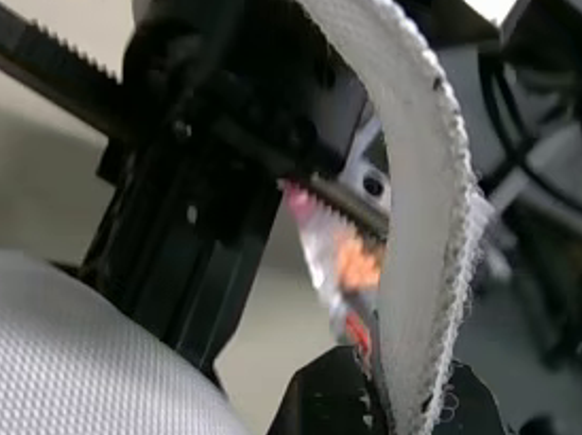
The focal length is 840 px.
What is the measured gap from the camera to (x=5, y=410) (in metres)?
0.113

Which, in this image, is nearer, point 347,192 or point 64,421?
point 64,421

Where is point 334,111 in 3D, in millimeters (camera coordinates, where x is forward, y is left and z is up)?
(177, -9, 22)

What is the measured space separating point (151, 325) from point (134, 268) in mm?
12

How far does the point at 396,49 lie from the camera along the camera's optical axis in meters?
0.069

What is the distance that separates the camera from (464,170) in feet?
0.223

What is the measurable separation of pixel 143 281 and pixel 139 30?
6.2 cm

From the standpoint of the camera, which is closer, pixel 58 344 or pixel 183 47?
pixel 58 344

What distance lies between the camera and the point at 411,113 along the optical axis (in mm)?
71

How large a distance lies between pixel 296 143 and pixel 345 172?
0.014m

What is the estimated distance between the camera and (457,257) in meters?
0.069

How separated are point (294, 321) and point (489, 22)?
0.532ft

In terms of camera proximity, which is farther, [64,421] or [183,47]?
[183,47]

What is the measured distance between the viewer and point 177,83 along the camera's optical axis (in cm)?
19.3

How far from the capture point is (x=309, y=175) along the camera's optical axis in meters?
0.180

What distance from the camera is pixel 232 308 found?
179mm

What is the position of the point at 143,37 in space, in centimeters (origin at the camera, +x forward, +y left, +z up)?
(19.5, 3.4, 4.1)
